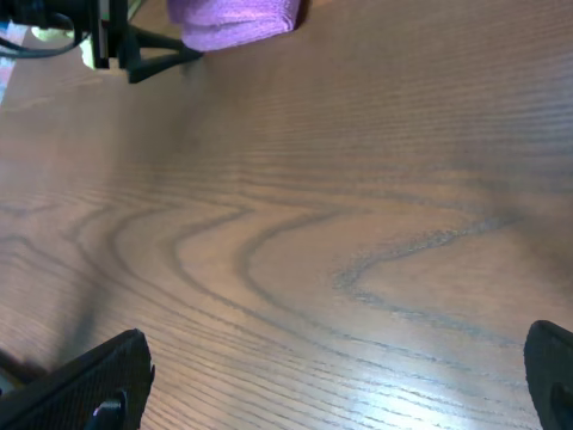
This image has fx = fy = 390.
* **the purple cloth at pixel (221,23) distance (gripper tips):** 34.4 centimetres
